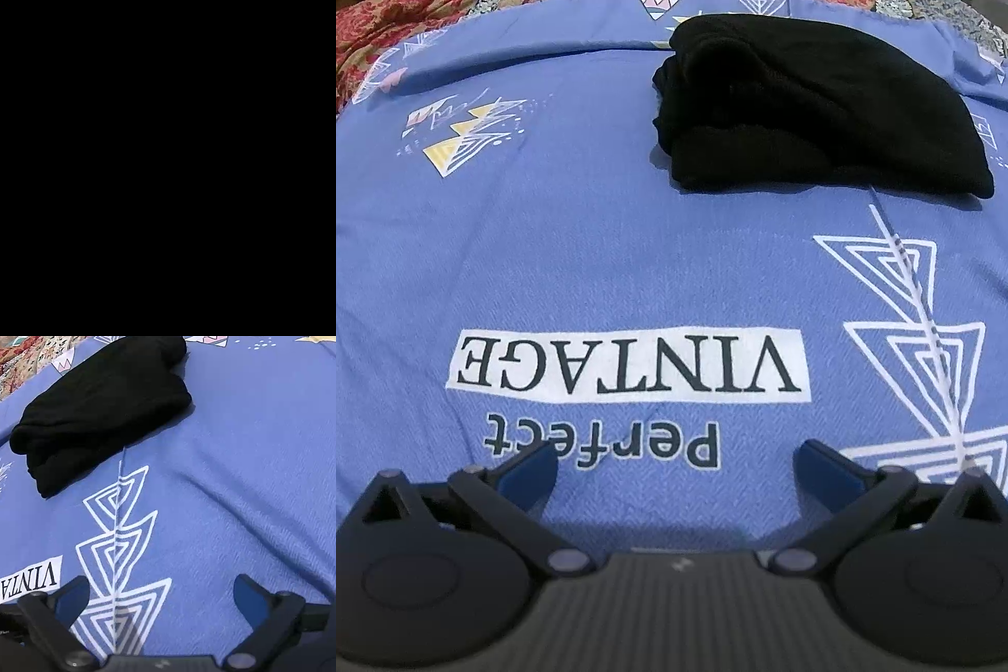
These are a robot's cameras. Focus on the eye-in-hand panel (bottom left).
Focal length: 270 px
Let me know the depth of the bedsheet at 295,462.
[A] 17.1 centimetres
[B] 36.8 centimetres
A
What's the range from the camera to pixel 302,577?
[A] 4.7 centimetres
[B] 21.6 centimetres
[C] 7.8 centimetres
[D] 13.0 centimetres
D
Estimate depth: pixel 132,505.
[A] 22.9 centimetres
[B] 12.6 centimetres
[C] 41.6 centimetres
A
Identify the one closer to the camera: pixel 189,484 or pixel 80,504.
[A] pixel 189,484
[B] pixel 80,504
A
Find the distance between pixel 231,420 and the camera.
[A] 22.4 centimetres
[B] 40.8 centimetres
A
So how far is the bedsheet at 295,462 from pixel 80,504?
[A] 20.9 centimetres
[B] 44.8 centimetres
A
